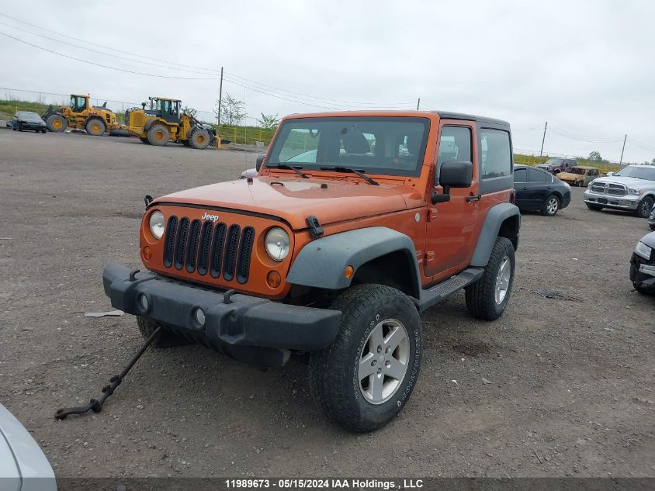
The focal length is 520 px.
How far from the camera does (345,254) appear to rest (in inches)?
111

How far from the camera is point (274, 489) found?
271 cm

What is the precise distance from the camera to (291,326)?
2.63m

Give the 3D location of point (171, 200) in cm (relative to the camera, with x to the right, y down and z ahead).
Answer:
(-102, -29, 337)

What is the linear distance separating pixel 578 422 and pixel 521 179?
12621mm

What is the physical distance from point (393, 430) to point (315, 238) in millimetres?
1362

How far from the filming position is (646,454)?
3139 millimetres

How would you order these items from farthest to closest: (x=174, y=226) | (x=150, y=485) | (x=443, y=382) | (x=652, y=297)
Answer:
1. (x=652, y=297)
2. (x=443, y=382)
3. (x=174, y=226)
4. (x=150, y=485)

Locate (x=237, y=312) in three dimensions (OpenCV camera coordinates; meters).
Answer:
(-0.47, 0.35, 2.67)

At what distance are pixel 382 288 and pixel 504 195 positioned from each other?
112 inches

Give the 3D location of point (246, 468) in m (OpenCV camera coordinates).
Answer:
(-0.45, 1.23, 2.86)

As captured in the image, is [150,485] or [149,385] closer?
[150,485]

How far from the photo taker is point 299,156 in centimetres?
455

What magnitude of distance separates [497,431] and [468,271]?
1749 mm

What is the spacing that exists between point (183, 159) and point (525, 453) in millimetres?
22538

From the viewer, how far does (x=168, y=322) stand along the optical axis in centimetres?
295

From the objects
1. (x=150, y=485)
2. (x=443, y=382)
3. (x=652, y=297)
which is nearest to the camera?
(x=150, y=485)

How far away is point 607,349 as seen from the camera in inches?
189

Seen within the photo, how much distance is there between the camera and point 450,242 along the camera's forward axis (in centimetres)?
438

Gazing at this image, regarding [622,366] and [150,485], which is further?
[622,366]

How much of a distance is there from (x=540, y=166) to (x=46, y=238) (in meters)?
27.6

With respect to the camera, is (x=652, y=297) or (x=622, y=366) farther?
(x=652, y=297)

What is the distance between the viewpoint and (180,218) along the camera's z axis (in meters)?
3.26
